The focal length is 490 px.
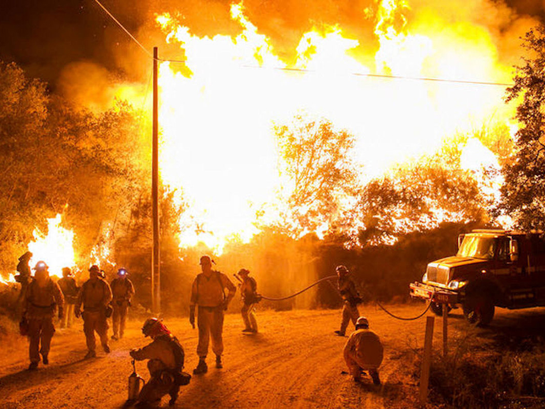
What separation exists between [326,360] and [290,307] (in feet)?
30.7

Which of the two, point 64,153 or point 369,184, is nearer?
point 64,153

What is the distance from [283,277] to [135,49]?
17.0 m

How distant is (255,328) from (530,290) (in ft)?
26.0

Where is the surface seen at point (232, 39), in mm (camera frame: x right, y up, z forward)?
(-1903, 7825, 23086)

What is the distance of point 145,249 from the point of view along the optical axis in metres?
21.5

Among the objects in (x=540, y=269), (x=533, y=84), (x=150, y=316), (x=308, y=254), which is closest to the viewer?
(x=533, y=84)

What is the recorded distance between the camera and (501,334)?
1278cm

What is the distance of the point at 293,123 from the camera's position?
21.8 meters

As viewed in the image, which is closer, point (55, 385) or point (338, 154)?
point (55, 385)

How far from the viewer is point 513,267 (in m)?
13.8

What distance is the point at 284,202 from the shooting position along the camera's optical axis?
21.6m

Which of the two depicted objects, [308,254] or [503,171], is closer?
[503,171]

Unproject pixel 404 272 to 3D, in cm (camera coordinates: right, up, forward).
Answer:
(598, -307, 2204)

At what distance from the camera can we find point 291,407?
284 inches

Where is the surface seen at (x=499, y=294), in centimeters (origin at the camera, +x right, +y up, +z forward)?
(636, -251, 1364)

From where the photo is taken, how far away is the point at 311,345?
11410 millimetres

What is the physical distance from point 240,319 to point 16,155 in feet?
31.1

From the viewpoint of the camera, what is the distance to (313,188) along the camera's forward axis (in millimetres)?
21789

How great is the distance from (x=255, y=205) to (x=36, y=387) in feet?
45.7

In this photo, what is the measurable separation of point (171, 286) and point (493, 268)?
500 inches

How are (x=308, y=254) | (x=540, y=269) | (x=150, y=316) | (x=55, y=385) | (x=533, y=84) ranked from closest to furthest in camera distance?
(x=55, y=385) → (x=533, y=84) → (x=540, y=269) → (x=150, y=316) → (x=308, y=254)

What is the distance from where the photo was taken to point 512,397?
28.7 ft
